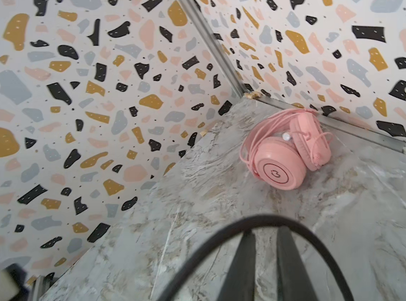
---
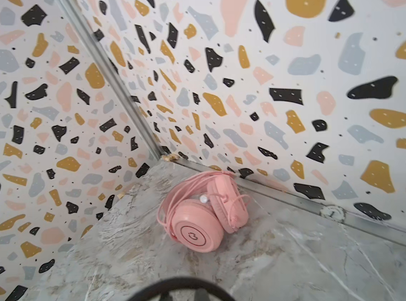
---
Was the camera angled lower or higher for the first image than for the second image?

lower

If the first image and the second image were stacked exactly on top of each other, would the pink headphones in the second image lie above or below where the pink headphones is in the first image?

below

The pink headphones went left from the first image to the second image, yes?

yes

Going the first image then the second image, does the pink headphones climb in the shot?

no

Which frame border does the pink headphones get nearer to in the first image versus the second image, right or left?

right

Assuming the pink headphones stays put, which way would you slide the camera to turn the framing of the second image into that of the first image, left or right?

left

